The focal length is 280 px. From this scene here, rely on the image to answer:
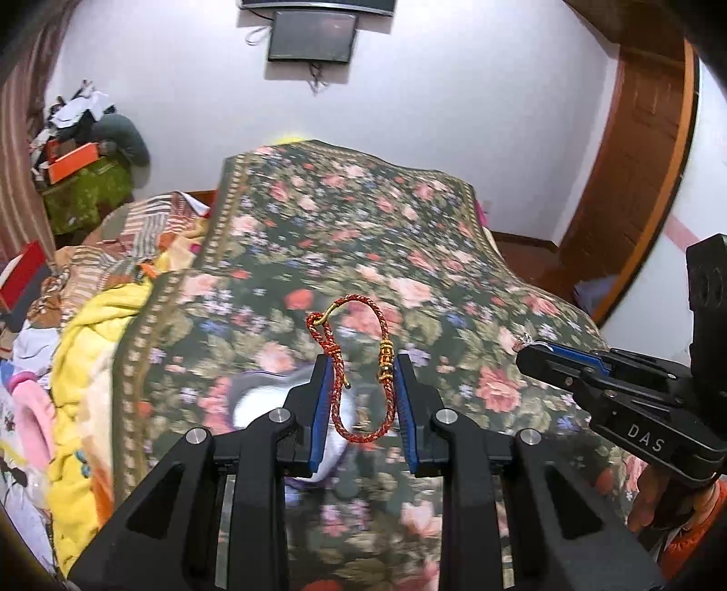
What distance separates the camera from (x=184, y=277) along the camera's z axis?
0.992 feet

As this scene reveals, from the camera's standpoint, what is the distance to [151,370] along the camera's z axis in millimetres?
197

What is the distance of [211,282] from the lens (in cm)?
28.6

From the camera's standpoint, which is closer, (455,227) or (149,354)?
(149,354)

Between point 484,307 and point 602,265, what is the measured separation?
1822mm

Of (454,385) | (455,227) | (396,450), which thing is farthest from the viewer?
(455,227)

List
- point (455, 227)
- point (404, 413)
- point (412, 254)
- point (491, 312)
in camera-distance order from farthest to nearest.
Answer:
point (455, 227)
point (412, 254)
point (491, 312)
point (404, 413)

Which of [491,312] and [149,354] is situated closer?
[149,354]

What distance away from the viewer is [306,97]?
1106 mm

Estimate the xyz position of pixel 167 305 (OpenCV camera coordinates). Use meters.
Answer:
(-0.226, 0.014, 0.262)

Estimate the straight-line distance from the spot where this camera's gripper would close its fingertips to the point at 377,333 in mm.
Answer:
136

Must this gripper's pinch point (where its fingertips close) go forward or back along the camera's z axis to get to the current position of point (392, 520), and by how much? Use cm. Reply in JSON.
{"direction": "forward", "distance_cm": 2.4}

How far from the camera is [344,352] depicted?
0.253m

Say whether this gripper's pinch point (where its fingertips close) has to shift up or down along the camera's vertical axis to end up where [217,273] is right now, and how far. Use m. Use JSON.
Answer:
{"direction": "up", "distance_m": 0.058}

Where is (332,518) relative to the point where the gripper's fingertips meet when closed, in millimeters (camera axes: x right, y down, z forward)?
(-23, 125, 18)

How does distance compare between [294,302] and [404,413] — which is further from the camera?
[294,302]

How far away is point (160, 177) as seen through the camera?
1.173m

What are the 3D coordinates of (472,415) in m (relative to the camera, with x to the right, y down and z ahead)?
(0.104, 0.119, 0.238)

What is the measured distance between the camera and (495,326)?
301 millimetres

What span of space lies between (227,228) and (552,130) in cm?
197.5

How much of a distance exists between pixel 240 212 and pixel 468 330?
1.508ft

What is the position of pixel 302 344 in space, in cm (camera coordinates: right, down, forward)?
(-5.9, 4.9, 25.5)

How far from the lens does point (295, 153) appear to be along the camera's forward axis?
649mm

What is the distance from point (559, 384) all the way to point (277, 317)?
0.809ft

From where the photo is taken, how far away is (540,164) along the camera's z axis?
148.8cm

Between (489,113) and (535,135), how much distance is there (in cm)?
39.9

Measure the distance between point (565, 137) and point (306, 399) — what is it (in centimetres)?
219.0
